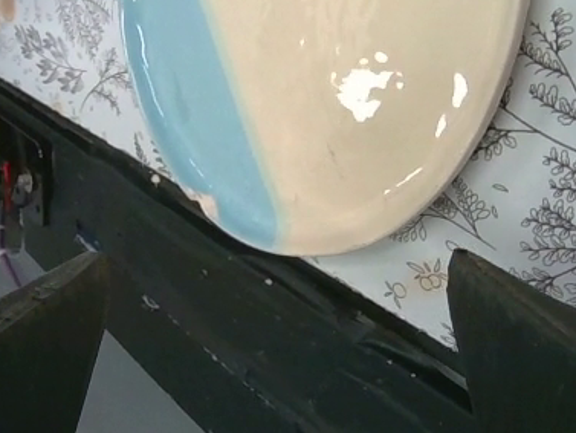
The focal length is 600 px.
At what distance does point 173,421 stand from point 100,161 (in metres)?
0.170

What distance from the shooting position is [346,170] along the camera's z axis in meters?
0.220

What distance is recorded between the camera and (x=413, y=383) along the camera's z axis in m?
0.232

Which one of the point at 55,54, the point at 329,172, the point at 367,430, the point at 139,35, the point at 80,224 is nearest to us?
the point at 329,172

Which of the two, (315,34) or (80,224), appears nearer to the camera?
(315,34)

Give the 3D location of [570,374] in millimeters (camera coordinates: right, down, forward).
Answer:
(40, 22, 86)

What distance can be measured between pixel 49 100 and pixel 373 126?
0.289m

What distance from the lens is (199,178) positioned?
281 millimetres

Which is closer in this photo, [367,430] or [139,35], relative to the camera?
[367,430]

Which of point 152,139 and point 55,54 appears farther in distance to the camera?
point 55,54

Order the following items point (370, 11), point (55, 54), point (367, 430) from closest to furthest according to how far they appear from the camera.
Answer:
point (370, 11)
point (367, 430)
point (55, 54)

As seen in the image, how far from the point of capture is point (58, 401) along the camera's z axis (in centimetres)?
11.7

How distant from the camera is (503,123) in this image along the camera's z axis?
0.589 feet

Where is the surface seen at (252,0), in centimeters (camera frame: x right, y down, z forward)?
(-1.4, -8.6, 23.5)

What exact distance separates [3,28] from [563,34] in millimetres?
423

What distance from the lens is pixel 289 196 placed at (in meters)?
0.245

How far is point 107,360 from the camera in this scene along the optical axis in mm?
435

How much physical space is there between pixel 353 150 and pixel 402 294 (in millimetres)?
56

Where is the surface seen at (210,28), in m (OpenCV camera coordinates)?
(-0.034, -0.082, 0.257)

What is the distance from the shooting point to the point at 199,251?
0.319 metres

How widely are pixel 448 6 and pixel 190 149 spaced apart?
14.5 centimetres

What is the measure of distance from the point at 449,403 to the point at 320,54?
13.6 cm

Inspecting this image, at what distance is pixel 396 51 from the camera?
19.5 centimetres
